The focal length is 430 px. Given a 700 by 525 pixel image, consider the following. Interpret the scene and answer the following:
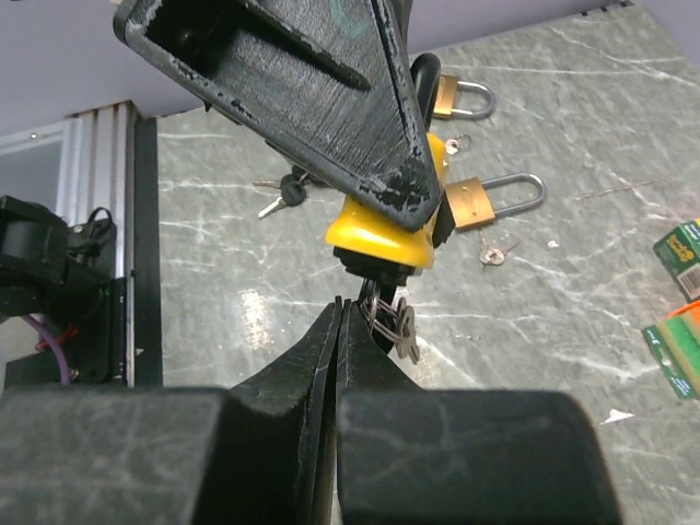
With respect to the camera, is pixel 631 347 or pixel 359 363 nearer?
pixel 359 363

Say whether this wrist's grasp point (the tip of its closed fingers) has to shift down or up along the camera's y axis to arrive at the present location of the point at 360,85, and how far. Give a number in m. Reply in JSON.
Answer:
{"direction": "up", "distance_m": 0.061}

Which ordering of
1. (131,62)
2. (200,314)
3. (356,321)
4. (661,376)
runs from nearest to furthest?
(356,321)
(661,376)
(200,314)
(131,62)

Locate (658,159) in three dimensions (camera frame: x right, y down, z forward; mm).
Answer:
(349, -117, 493)

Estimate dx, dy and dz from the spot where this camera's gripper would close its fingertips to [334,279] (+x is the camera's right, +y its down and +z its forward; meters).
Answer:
(-0.021, 0.002, 0.319)

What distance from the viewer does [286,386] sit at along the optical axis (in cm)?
7.8

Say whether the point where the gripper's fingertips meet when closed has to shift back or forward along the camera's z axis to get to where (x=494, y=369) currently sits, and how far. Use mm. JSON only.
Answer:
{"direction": "forward", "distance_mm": 262}

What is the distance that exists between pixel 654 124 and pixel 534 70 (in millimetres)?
162

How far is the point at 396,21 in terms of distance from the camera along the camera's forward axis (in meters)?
0.103

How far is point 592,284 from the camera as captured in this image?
437 mm

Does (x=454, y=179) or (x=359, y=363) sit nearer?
(x=359, y=363)

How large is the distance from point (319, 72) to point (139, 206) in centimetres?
51.2

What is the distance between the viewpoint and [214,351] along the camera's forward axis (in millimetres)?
446

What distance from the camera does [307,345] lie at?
10.3 cm

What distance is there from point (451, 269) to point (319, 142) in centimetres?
37.2

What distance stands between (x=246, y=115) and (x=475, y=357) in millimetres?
369

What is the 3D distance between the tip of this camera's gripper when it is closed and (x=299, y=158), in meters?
0.063

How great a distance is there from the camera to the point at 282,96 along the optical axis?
10.7 centimetres

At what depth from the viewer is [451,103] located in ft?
1.778

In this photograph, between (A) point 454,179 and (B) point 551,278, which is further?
(A) point 454,179

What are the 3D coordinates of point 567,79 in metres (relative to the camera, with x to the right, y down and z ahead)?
(0.274, -0.237, 0.557)

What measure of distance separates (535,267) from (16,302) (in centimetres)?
49.3

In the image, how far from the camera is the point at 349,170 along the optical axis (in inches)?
4.11

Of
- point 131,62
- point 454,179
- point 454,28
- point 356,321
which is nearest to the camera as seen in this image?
point 356,321

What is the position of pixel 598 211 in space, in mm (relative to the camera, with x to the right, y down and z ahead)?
(266, -54, 472)

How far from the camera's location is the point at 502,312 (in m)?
0.435

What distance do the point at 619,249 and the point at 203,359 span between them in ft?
1.479
